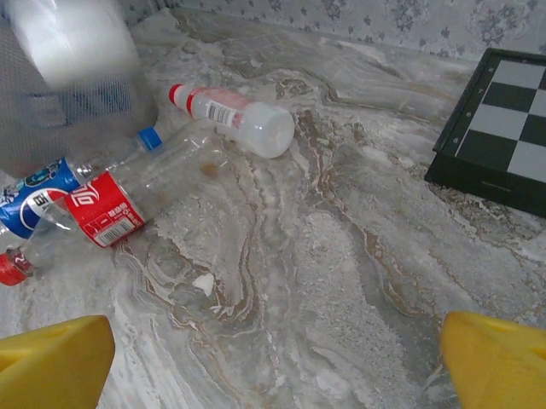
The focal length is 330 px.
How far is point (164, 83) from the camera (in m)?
0.517
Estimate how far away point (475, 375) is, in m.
0.079
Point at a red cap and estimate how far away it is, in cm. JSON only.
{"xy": [10, 274], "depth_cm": 29.6}
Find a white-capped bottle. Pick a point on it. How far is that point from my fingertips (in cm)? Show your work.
Where the fingertips would meet: pixel (277, 330), depth ≈ 9.3 cm
White-capped bottle: pixel (258, 125), depth ≈ 32.6 cm
Forward = object depth - fingertip depth = 32.6 - 9.3 = 23.3 cm
Right of the fingertips ≈ -1.6 cm
Down from the fingertips ≈ -11.3 cm
Straight-line distance = √(forward² + right² + down²) = √(23.3² + (-1.6)² + (-11.3)²) = 25.9 cm
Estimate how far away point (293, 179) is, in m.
0.355
